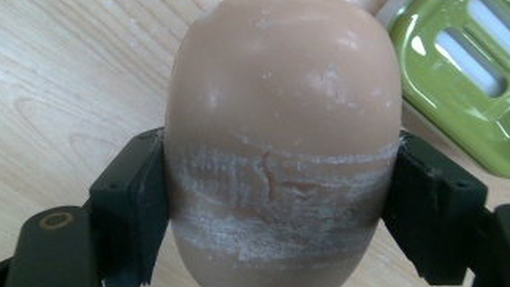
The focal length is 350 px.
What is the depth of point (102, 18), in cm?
15.1
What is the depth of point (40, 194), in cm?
18.4
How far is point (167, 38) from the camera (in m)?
0.154
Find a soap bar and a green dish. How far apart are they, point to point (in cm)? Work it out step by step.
Soap bar: pixel (282, 118), depth ≈ 6.9 cm
Green dish: pixel (490, 24), depth ≈ 14.4 cm
Difference in the image plane ≈ 10.4 cm
Depth difference = 14.4 − 6.9 = 7.5 cm
Total distance = √(difference in the image plane² + depth difference²) = √(10.4² + 7.5²) = 12.8 cm
